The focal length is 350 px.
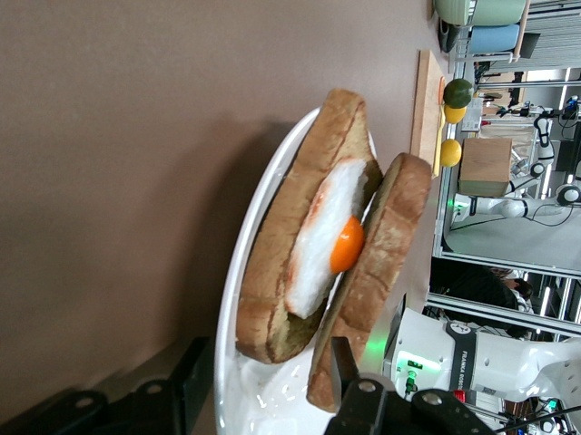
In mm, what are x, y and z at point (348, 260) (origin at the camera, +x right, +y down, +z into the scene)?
(28, 20, 182)

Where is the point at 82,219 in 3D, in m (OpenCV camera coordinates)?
(-0.065, -0.001, 0.107)

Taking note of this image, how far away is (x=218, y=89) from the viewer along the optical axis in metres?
0.155

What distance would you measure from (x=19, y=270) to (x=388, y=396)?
0.115 meters

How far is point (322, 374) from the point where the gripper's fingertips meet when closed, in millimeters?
26

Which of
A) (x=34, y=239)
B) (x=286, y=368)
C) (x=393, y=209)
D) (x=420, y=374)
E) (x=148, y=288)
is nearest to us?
(x=34, y=239)

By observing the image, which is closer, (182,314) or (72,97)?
(72,97)

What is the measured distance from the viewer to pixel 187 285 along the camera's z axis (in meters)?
0.154

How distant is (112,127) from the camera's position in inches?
4.35

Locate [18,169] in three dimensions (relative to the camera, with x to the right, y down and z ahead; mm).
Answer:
(-70, -13, 89)

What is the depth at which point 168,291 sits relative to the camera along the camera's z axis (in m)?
0.144

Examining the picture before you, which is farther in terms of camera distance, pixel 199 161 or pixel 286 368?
pixel 286 368

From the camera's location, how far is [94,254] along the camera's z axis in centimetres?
11.2

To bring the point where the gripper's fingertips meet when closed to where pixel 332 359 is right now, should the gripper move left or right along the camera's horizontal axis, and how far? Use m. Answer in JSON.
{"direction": "right", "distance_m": 0.027}

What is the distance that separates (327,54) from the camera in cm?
25.5

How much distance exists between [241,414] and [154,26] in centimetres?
15.8

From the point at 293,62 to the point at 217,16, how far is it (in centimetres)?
7.3

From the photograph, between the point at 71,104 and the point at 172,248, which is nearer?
the point at 71,104

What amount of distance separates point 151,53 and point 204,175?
0.171 ft

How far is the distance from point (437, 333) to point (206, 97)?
0.681 metres

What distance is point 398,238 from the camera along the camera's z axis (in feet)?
0.549

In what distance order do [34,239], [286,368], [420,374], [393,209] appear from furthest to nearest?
[420,374] → [286,368] → [393,209] → [34,239]

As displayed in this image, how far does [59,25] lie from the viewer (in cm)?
9.4

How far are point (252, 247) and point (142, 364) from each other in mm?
63

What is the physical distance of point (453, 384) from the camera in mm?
656

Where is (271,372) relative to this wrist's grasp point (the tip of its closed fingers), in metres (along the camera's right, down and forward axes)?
(-0.002, 0.023, 0.034)

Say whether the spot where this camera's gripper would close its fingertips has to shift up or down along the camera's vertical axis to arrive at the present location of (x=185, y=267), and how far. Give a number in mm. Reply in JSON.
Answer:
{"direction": "up", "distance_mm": 42}
